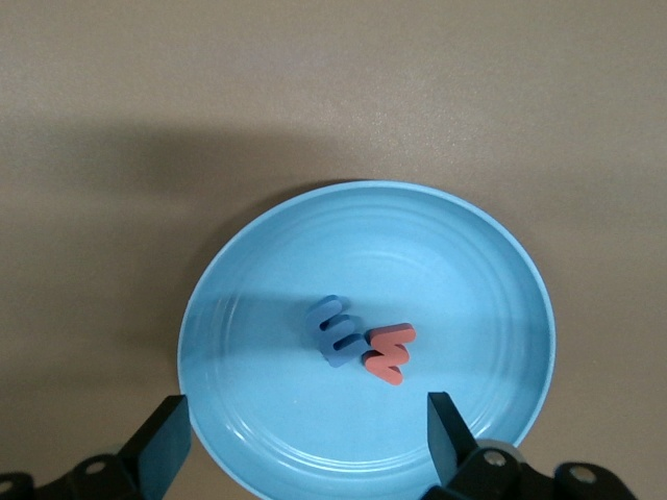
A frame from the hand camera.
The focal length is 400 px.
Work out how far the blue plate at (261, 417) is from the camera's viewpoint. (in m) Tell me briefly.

It's roughly 0.230 m from the lens.

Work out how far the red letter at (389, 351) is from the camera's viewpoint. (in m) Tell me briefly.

It's roughly 0.221 m from the lens.

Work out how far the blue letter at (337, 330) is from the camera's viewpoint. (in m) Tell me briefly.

It's roughly 0.217 m from the lens.

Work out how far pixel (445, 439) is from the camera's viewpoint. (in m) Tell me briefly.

It's roughly 0.122 m from the lens.

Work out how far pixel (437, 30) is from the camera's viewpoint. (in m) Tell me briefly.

It's roughly 0.193 m from the lens.

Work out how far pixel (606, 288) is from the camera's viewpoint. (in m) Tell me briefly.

It's roughly 0.232 m from the lens.

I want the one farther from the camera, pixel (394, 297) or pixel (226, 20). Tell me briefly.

The farther one is pixel (394, 297).

